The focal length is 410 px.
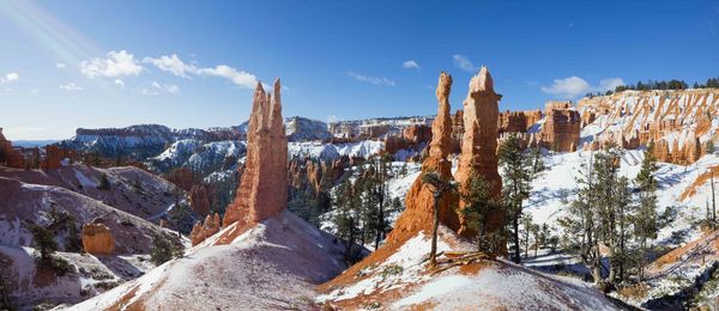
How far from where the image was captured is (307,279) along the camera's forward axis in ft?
121

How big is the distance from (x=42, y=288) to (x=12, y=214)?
2619 centimetres

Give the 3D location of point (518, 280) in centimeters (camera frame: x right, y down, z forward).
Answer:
(813, 641, 2095)

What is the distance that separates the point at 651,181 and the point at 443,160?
1887cm

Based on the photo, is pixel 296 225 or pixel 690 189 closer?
pixel 296 225

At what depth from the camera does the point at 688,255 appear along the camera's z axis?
3775cm

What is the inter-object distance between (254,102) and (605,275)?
43.0 metres

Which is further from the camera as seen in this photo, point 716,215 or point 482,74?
point 716,215

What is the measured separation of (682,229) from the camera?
166 feet

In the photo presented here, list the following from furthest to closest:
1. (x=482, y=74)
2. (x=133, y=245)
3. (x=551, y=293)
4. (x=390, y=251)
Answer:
(x=133, y=245) > (x=482, y=74) > (x=390, y=251) > (x=551, y=293)

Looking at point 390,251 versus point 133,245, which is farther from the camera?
point 133,245

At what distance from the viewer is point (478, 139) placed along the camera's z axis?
127ft

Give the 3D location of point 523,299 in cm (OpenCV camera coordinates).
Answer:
(758, 670, 1897)

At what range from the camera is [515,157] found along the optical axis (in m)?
35.0

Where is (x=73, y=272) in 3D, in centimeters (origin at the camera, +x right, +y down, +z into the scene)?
(-3013, 1232, 4312)

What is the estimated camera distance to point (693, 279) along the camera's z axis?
104 feet

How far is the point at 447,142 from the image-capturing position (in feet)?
134

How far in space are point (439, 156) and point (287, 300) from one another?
20.7 metres

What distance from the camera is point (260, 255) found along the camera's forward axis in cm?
3675

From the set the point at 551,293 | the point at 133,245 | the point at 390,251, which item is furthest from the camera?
the point at 133,245

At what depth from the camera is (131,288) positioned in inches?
1089

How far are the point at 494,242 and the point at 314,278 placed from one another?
60.7ft

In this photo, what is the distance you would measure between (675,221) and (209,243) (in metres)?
59.1
